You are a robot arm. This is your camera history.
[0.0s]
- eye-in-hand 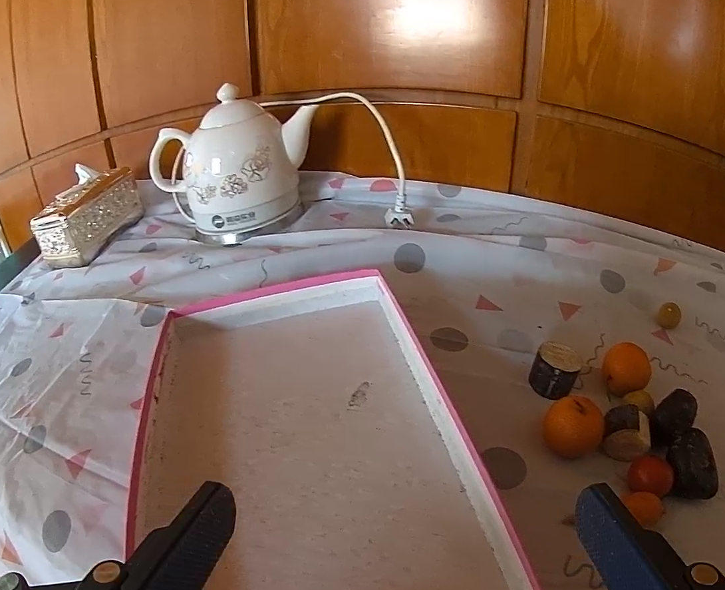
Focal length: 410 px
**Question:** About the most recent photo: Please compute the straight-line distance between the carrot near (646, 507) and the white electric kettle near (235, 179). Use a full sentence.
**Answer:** The direct distance between the carrot near (646, 507) and the white electric kettle near (235, 179) works out to 49.8 centimeters.

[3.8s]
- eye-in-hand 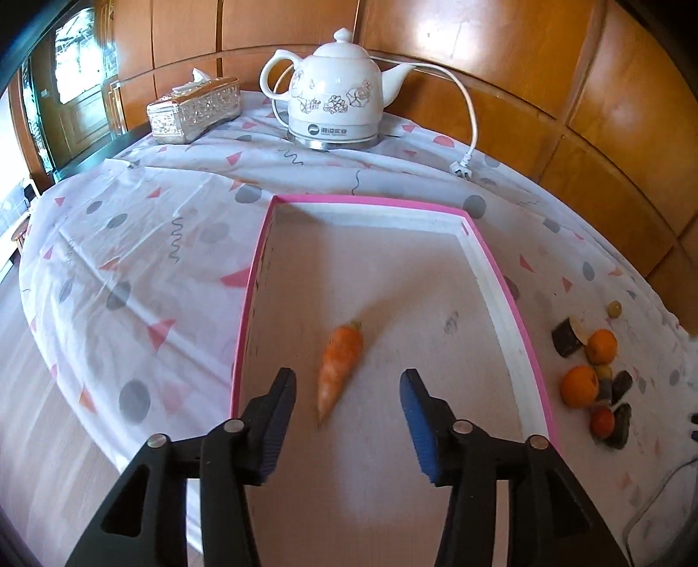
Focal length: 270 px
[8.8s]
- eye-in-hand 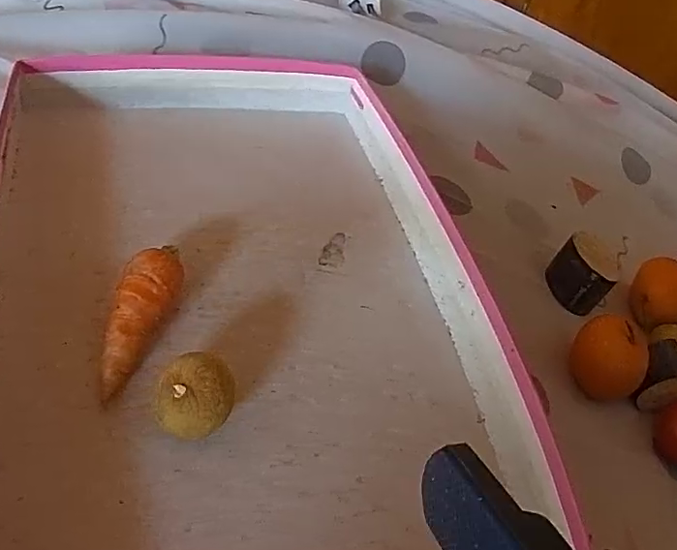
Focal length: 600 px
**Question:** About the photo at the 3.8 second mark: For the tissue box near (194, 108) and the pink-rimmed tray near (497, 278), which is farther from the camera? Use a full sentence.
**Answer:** Of the tissue box near (194, 108) and the pink-rimmed tray near (497, 278), the camera is farther from the tissue box.

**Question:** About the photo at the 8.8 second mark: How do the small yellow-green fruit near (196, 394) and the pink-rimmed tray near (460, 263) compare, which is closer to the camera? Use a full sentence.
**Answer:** In the depth comparison of the small yellow-green fruit near (196, 394) and the pink-rimmed tray near (460, 263), the closer one is the small yellow-green fruit.

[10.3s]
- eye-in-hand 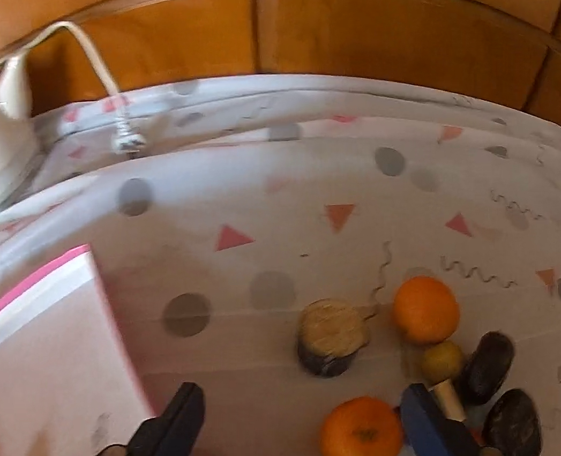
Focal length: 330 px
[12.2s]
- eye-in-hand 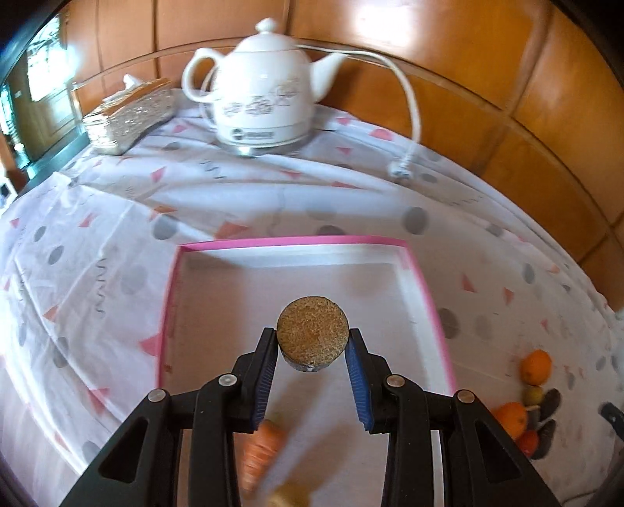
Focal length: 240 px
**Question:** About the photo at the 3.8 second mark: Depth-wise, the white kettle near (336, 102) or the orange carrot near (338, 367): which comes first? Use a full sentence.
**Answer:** Between the white kettle near (336, 102) and the orange carrot near (338, 367), the one closer to the camera is the orange carrot.

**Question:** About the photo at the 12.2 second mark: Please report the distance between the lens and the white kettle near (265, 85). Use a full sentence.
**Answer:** In camera coordinates, the white kettle near (265, 85) has a depth of 21.9 centimeters.

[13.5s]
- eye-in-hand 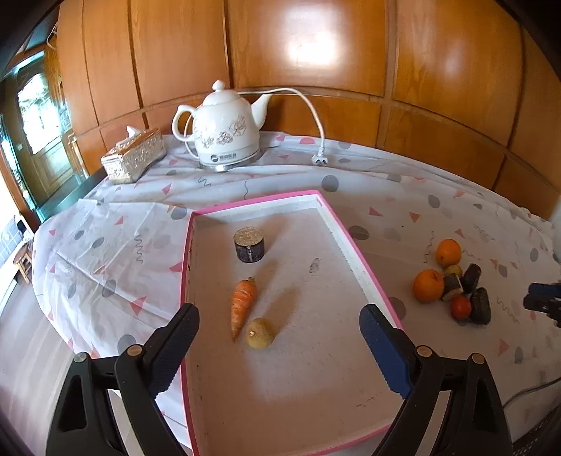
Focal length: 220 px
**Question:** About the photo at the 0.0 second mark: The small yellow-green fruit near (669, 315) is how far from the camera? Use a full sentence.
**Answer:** The z-distance from the camera to the small yellow-green fruit near (669, 315) is 32.7 centimeters.

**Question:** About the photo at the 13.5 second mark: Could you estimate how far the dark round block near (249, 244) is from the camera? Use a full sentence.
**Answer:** Measured from the camera, the dark round block near (249, 244) is 23.9 centimeters away.

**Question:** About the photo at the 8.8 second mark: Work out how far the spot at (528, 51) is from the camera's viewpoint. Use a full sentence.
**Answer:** From the lens, the spot at (528, 51) is about 49.1 centimeters away.

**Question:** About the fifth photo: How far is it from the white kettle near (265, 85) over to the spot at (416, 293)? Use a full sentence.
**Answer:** The white kettle near (265, 85) and the spot at (416, 293) are 27.9 centimeters apart.

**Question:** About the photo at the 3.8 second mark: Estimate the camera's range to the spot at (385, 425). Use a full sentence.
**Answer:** Looking through the camera, the spot at (385, 425) is about 14.8 centimeters away.

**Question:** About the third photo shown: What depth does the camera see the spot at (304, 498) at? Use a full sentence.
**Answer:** The depth at the spot at (304, 498) is 18.9 centimeters.

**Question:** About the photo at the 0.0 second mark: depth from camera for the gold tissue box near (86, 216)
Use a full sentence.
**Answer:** The distance from the camera to the gold tissue box near (86, 216) is 51.7 centimeters.

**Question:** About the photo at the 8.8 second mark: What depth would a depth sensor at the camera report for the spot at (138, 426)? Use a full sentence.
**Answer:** From where the picture was taken, the spot at (138, 426) is about 18.6 centimeters away.

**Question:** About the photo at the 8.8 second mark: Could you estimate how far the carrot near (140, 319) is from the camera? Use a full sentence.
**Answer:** From where the picture was taken, the carrot near (140, 319) is about 19.5 centimeters away.

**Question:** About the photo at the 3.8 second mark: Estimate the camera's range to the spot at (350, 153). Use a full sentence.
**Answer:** From the lens, the spot at (350, 153) is about 33.4 centimeters away.

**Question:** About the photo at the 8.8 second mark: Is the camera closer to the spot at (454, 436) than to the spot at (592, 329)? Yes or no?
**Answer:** Yes

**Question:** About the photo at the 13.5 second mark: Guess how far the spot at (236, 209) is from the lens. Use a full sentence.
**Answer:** From where the picture was taken, the spot at (236, 209) is about 30.2 centimeters away.

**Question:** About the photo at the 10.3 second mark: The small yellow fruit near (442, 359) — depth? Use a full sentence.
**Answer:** Relative to the camera, the small yellow fruit near (442, 359) sits at a depth of 15.2 centimeters.

